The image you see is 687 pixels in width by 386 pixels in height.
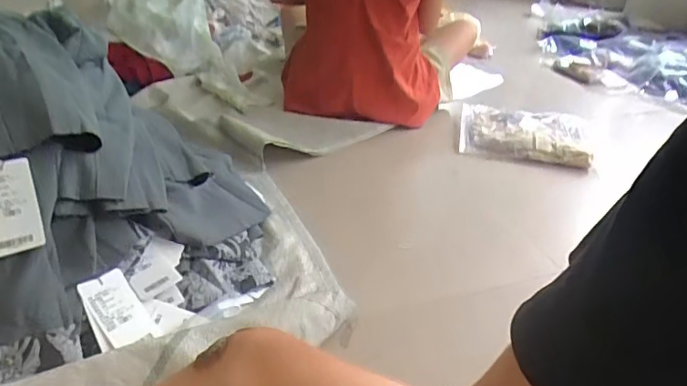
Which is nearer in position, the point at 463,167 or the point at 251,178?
the point at 251,178

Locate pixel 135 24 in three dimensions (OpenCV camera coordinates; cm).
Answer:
(-55.1, -44.7, 138.6)

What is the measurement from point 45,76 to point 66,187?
0.169m

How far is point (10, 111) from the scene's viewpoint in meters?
0.695

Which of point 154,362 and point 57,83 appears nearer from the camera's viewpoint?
point 154,362

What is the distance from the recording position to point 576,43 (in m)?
2.495

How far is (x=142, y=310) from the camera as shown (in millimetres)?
747

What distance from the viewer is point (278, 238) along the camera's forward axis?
0.994 metres

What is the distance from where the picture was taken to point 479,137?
149.5 cm

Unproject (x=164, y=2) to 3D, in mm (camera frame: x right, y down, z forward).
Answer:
(-482, -514, 1411)

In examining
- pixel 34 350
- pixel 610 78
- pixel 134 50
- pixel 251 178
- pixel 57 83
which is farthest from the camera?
pixel 610 78

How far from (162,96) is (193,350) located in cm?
82.3

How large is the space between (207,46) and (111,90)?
2.238 feet

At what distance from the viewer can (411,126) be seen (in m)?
1.536

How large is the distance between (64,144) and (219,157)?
412 mm

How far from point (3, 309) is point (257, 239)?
16.09 inches

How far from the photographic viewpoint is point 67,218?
28.19 inches

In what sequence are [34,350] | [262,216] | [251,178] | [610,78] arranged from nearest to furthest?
[34,350] → [262,216] → [251,178] → [610,78]

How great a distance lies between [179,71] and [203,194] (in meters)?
0.692

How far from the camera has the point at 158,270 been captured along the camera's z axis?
79.2cm

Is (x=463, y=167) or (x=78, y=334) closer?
(x=78, y=334)

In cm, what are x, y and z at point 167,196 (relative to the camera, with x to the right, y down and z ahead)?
(-28.6, 0.5, 85.2)

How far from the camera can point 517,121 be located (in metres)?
1.566
